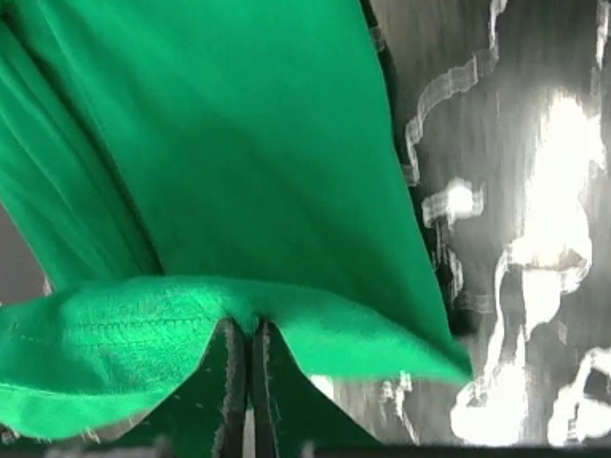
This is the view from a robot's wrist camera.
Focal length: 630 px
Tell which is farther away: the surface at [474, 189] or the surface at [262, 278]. The surface at [262, 278].
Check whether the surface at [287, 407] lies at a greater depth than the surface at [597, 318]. No.
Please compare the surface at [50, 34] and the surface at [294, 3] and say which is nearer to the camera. The surface at [294, 3].
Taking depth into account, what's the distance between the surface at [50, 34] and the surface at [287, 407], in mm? About 214 mm.
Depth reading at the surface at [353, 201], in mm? About 238 mm.
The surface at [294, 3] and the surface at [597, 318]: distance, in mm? About 156 mm.
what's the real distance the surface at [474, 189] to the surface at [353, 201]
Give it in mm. About 43 mm.
